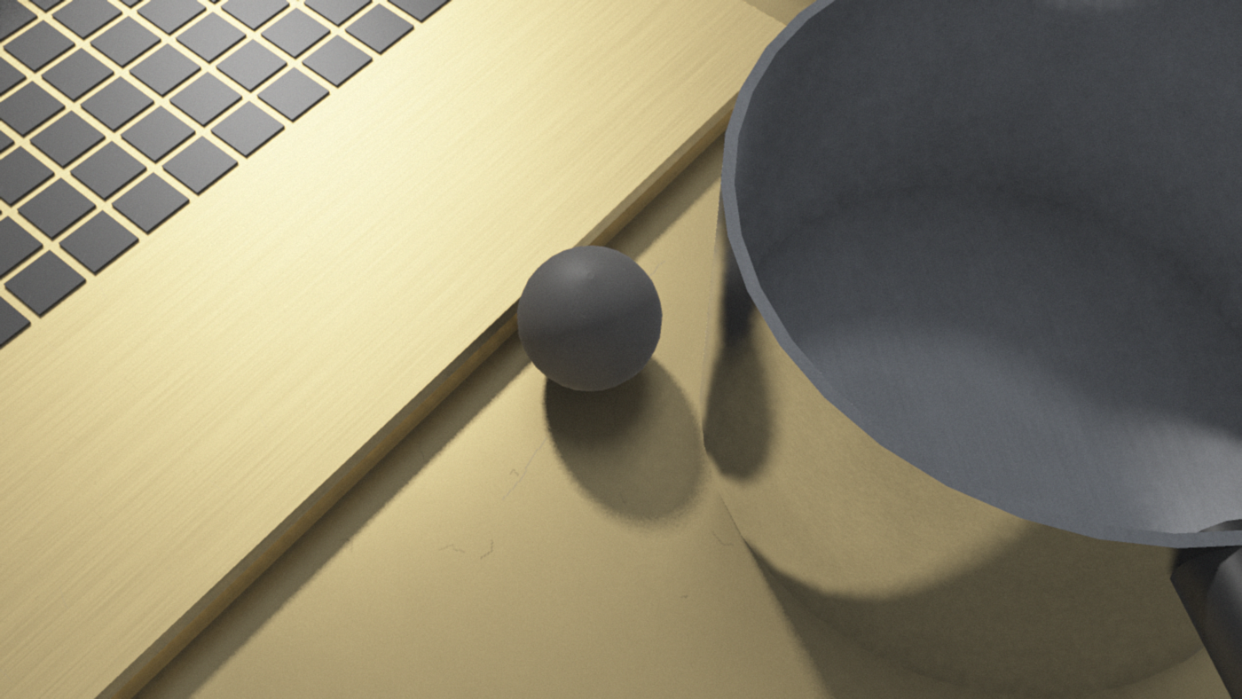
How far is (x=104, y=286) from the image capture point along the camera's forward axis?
0.380 metres

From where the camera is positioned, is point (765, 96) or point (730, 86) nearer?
point (765, 96)

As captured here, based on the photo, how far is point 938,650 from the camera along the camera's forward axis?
12.66 inches

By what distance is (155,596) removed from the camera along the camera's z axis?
330 millimetres

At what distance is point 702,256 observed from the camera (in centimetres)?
40.6

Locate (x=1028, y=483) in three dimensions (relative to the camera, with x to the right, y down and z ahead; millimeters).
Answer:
(110, 36, 363)

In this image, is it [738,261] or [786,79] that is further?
[786,79]

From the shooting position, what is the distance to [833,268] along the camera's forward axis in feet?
1.314

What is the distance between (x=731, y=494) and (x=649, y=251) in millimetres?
89

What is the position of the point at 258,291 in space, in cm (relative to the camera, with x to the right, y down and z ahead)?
(-10.2, -1.6, 38.0)

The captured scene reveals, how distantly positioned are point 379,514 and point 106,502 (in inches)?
2.71

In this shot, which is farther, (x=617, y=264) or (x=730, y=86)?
(x=730, y=86)

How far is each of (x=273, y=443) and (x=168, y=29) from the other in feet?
0.524

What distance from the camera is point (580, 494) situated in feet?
1.188

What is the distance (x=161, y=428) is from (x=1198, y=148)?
0.293 m

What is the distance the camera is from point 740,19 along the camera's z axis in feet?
1.459

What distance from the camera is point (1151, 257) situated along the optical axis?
1.332 feet
